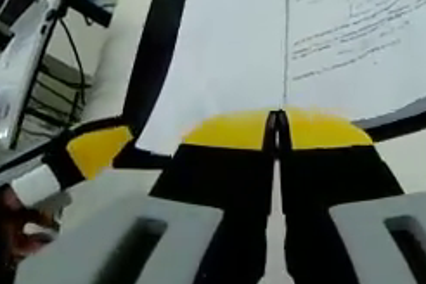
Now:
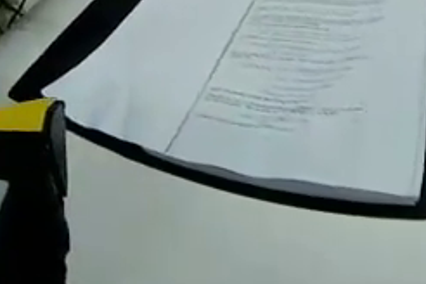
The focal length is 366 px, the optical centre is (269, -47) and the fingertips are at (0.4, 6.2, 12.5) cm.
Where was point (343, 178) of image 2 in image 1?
out of view
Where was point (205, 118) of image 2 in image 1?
[304, 78]
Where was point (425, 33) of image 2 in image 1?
out of view
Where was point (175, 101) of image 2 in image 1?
[266, 78]
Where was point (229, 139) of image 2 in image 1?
[340, 86]
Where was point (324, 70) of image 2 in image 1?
out of view
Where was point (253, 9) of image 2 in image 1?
out of view
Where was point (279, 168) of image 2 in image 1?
[411, 89]
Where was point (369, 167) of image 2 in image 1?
out of view
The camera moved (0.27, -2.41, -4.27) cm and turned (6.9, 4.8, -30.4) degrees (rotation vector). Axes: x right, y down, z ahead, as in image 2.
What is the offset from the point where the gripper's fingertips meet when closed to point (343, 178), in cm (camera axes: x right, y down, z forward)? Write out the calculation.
In image 1: out of view, so can't triangulate
Depth ≈ 19.4 cm
Right of the camera ≈ 4.6 cm
Down from the camera ≈ 14.0 cm
Offset = (right, down, depth) - fingertips = (4.6, 14.0, 19.4) - (0.4, 6.2, 12.5) = (4.2, 7.8, 6.9) cm
If I closed now, would that point be between the fingertips? no
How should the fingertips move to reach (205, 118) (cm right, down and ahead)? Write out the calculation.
In image 1: (304, 78)
Lens distortion: too large to triangulate
Depth ≈ 26.8 cm
Right of the camera ≈ -5.1 cm
Down from the camera ≈ 13.2 cm
Offset = (right, down, depth) - fingertips = (-5.1, 13.2, 26.8) - (0.4, 6.2, 12.5) = (-5.5, 7.0, 14.3) cm
If I closed now, would that point be between the fingertips? no
